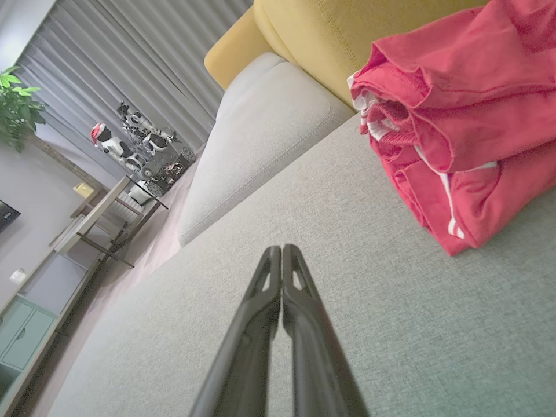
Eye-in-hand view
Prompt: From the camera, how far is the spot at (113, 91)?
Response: around 139 inches

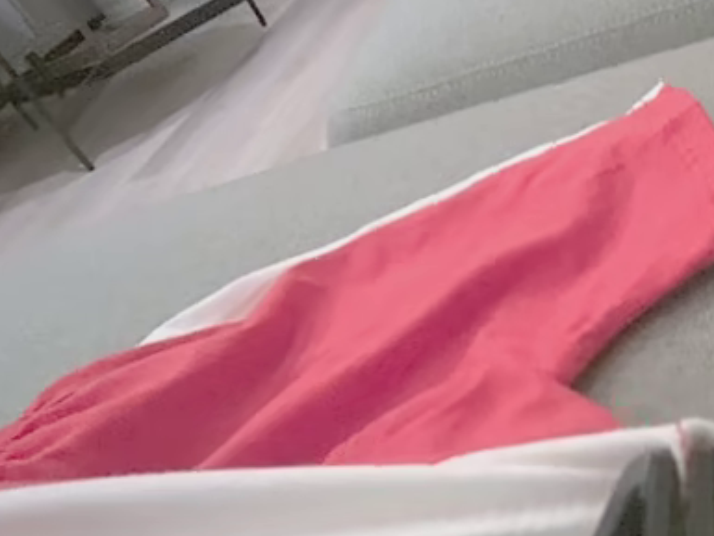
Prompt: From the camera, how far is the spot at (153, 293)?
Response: around 21 inches

